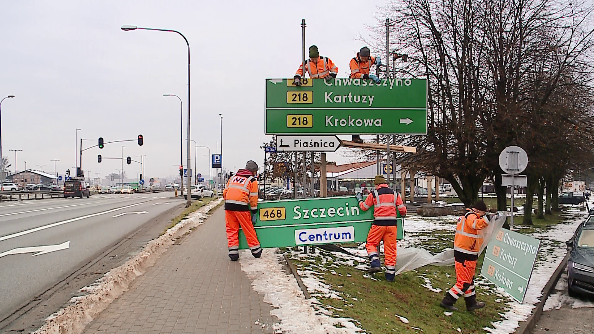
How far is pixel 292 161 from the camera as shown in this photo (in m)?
36.5

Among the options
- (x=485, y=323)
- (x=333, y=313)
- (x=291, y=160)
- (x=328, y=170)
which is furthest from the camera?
(x=328, y=170)

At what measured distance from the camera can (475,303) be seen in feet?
23.4

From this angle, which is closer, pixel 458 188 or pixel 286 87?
pixel 286 87

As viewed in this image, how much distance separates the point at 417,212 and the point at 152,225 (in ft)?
60.6

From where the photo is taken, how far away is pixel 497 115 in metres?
15.2

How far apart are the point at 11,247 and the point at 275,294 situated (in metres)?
8.17

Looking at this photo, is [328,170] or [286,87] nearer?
[286,87]

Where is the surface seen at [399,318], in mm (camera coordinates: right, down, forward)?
(1337, 1968, 6059)

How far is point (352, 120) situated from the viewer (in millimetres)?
10086

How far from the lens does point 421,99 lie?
1012 cm

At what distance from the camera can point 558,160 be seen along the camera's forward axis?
16.8 metres

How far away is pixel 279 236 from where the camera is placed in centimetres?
874

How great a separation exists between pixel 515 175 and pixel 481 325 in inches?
264

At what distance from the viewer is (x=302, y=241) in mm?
8734

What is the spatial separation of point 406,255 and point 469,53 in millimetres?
9995

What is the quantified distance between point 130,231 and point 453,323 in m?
11.6

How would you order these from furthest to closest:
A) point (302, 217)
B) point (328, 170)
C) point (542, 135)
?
1. point (328, 170)
2. point (542, 135)
3. point (302, 217)

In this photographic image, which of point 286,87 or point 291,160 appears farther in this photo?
point 291,160

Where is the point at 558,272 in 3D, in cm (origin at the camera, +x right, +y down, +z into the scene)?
(641, 260, 1143)

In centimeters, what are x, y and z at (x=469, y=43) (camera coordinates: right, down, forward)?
(599, -431, 1623)

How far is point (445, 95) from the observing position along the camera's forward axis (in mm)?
16844

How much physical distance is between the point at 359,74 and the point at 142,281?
6108 millimetres
